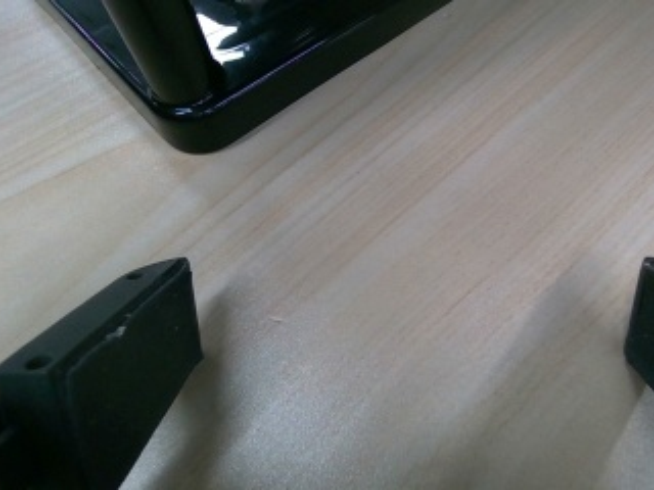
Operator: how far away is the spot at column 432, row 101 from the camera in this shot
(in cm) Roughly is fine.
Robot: 13 centimetres from the camera.
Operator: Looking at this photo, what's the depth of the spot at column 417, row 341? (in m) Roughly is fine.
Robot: Close to 0.10 metres.
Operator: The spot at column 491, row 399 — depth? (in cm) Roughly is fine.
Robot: 9 centimetres, roughly.
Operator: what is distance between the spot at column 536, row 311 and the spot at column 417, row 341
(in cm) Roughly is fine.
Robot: Roughly 3 centimetres.
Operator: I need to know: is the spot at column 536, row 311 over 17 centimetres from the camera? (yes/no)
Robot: no
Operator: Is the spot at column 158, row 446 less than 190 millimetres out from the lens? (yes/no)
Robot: yes
